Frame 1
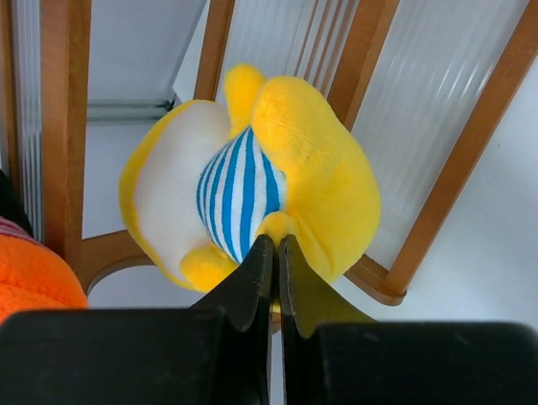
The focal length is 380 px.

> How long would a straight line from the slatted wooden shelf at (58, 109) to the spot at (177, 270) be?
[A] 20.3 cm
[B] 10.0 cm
B
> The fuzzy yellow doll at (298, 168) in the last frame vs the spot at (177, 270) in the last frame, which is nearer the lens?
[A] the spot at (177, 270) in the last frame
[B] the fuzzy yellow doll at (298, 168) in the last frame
B
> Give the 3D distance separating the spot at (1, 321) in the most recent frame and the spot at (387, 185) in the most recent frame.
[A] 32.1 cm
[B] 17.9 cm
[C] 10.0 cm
A
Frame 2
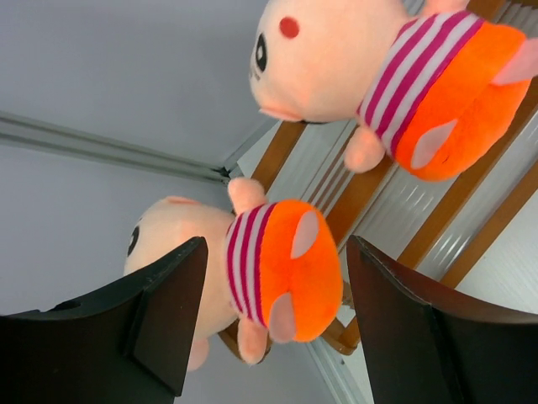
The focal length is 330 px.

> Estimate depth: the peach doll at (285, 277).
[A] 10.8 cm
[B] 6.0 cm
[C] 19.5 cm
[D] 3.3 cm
C
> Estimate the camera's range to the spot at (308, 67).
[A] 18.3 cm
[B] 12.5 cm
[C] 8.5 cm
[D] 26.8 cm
A
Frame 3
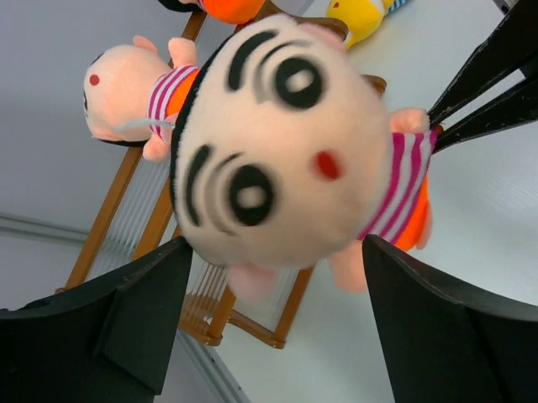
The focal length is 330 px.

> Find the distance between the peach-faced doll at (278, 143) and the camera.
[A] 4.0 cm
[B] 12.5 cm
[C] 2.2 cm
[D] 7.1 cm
B
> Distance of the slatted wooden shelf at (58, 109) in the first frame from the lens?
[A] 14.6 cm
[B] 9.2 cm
A
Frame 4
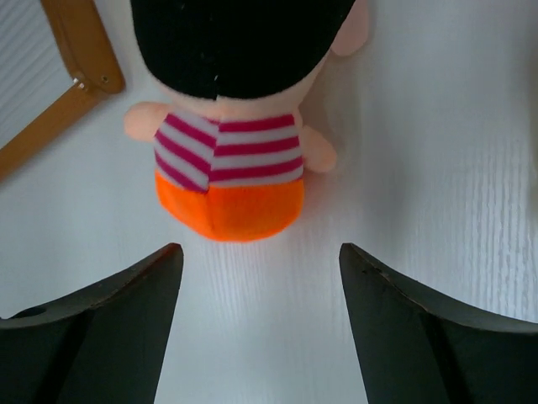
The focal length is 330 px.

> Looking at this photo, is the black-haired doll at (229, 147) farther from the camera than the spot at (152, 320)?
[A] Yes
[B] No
A
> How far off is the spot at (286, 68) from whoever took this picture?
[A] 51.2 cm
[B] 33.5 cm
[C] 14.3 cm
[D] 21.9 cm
C
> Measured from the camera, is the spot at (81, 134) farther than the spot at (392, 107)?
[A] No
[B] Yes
B
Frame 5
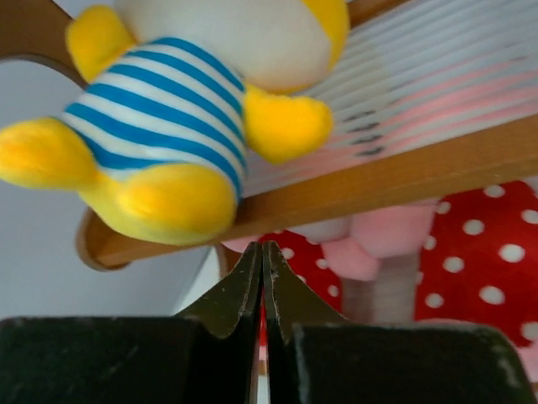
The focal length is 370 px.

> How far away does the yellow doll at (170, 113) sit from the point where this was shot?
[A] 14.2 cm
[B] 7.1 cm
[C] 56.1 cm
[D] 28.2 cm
A
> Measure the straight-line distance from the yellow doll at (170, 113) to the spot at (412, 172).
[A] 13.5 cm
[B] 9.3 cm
B
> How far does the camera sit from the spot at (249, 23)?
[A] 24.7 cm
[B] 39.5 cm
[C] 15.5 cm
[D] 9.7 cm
C
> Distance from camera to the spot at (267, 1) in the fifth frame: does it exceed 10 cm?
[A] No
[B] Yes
B
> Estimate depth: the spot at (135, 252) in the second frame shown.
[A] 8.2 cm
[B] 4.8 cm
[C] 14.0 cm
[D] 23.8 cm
D
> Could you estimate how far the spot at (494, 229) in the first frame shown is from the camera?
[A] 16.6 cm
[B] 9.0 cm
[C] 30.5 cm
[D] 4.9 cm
C
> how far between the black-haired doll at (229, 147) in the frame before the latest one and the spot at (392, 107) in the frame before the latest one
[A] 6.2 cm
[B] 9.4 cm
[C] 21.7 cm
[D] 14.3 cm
B
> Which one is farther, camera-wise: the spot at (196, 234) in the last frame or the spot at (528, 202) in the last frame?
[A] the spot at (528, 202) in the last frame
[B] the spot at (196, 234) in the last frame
A
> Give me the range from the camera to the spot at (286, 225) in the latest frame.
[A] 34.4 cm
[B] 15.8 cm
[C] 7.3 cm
B
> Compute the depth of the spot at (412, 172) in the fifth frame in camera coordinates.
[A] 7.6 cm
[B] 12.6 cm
B
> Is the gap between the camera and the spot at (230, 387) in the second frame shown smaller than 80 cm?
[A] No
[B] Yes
B
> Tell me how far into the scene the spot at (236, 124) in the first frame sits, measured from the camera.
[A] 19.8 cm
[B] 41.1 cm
A
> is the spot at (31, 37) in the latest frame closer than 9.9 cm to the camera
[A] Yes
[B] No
B
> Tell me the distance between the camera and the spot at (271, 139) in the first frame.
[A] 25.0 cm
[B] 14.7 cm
B
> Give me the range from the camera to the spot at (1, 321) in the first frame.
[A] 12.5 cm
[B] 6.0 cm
A
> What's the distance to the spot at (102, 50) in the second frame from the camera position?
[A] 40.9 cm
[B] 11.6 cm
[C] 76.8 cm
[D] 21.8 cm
A
